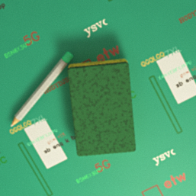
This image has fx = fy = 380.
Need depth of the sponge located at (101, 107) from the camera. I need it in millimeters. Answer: It's roughly 394 millimeters from the lens.
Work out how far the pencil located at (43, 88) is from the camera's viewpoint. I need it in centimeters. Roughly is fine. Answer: Around 40 centimeters.
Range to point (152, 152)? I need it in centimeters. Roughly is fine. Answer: Looks like 43 centimeters.
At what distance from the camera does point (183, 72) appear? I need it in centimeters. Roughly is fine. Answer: Approximately 41 centimeters.
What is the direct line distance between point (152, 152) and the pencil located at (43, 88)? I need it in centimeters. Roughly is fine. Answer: Just about 14 centimeters.
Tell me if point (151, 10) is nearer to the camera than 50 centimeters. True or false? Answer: true
